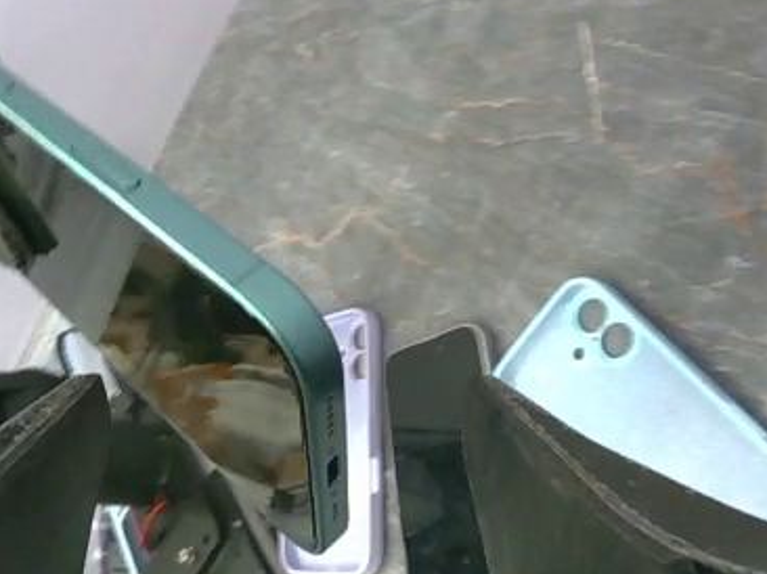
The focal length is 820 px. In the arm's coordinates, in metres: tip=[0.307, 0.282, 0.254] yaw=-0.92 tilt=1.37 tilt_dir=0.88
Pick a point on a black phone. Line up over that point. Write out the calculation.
Black phone: at (428, 378)
Spot straight below the gripper: (285, 395)
Gap right in the image: about -0.153 m, ignoring height (the point only appears right of the landing spot because of the viewpoint)
Gap up in the image: about 0.083 m
Image right, in the arm's axes = (cos(yaw), sin(yaw)) = (cos(-0.92), sin(-0.92)) = (0.606, -0.796)
Image up, in the arm's axes = (-sin(yaw), cos(yaw)) = (0.796, 0.606)
Move = gap right * image right + gap up * image up = -0.153 * (0.606, -0.796) + 0.083 * (0.796, 0.606) = (-0.027, 0.172) m
Goal = tip + move = (0.307, 0.282) + (-0.027, 0.172) = (0.280, 0.454) m
Length of the move = sqrt((-0.027)^2 + 0.172^2) = 0.174 m
Already lined up (within 0.02 m)? 0.174 >= 0.02, so no
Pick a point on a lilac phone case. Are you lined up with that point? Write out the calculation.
Lilac phone case: at (353, 556)
Spot straight below the gripper: (285, 395)
Gap right in the image: about -0.219 m, ignoring height (the point only appears right of the landing spot because of the viewpoint)
Gap up in the image: about -0.002 m
Image right, in the arm's axes = (cos(yaw), sin(yaw)) = (cos(-0.92), sin(-0.92)) = (0.606, -0.796)
Image up, in the arm's axes = (-sin(yaw), cos(yaw)) = (0.796, 0.606)
Move = gap right * image right + gap up * image up = -0.219 * (0.606, -0.796) + (-0.002) * (0.796, 0.606) = (-0.134, 0.173) m
Goal = tip + move = (0.307, 0.282) + (-0.134, 0.173) = (0.173, 0.455) m
Length of the move = sqrt((-0.134)^2 + 0.173^2) = 0.219 m
Lined up (within 0.02 m)? 0.219 >= 0.02, so no
